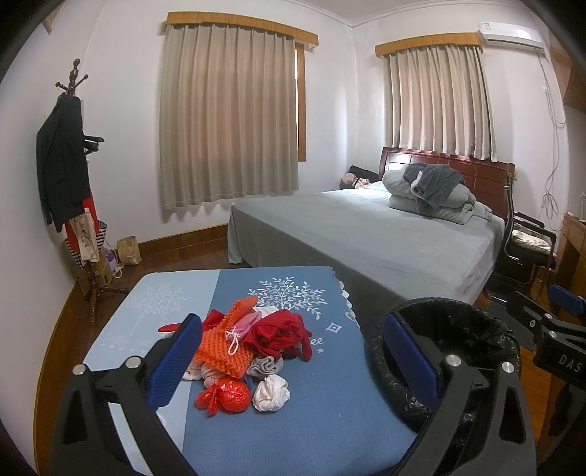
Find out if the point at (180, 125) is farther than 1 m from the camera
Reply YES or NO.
YES.
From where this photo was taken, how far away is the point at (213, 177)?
Roughly 2.03 m from the viewpoint.
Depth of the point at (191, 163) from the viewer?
About 1.86 m.
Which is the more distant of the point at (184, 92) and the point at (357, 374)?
That's the point at (184, 92).
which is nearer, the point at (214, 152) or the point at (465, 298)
The point at (465, 298) is closer to the camera.
